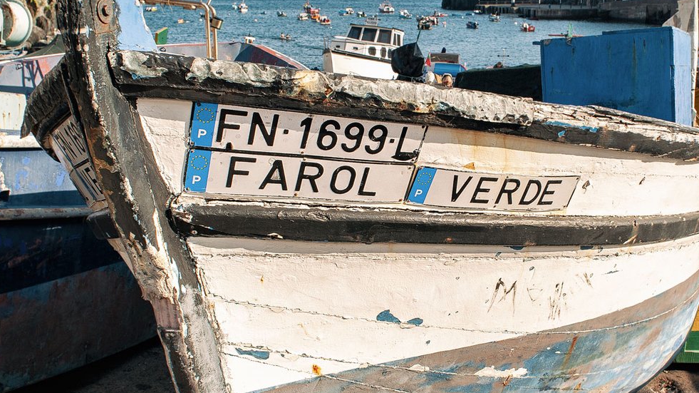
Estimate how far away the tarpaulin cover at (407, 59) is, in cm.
380.1
